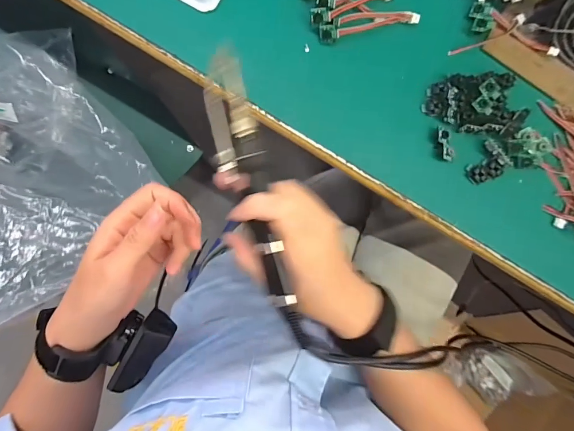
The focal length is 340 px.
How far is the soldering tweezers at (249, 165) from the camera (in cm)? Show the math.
Edge pixels: (228, 47), (301, 345)
Physical size across the line of sight ≈ 21.1 cm
Size in pixels = sqrt((301 - 228)^2 + (345 - 47)^2) = 307 px
Distance = focal length * physical size / size in pixels = 340 * 21.1 / 307 = 23.4 cm
